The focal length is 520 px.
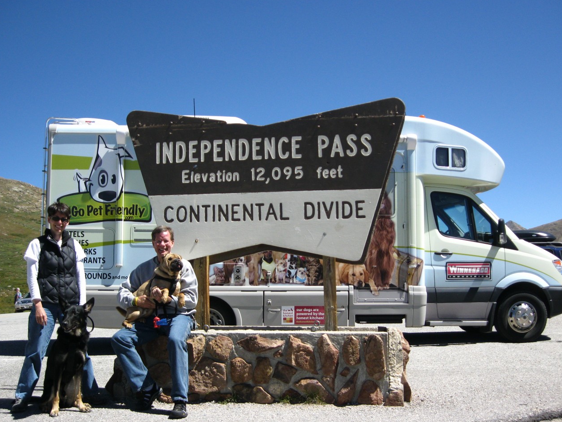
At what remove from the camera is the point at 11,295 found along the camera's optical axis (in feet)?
77.9

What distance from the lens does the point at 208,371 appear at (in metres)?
4.91

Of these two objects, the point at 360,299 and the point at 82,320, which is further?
the point at 360,299

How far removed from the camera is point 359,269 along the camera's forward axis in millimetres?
7905

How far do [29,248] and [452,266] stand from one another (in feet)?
20.2

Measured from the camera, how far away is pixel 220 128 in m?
5.46

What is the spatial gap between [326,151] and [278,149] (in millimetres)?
491

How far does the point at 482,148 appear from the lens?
8473 millimetres

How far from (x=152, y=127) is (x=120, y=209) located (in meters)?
2.59

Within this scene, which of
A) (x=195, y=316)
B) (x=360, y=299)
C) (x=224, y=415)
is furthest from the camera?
(x=360, y=299)

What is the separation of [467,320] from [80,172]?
6.49 meters

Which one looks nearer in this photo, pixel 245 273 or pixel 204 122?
pixel 204 122

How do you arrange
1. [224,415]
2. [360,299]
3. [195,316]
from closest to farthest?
1. [224,415]
2. [195,316]
3. [360,299]

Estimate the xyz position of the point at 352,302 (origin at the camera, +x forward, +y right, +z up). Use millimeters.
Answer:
(7783, 1072, -1383)

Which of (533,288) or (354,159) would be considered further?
(533,288)

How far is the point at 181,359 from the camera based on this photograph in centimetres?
461

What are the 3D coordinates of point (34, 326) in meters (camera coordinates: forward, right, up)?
(4.75, -2.21, -1.04)

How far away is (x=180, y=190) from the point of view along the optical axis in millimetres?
5507

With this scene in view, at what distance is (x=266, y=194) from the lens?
17.5 feet

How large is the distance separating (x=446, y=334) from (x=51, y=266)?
785 cm

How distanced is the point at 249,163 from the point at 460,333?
6955mm

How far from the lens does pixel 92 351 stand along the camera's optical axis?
848cm

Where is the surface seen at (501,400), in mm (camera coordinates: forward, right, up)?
(4843, 2092, -1798)
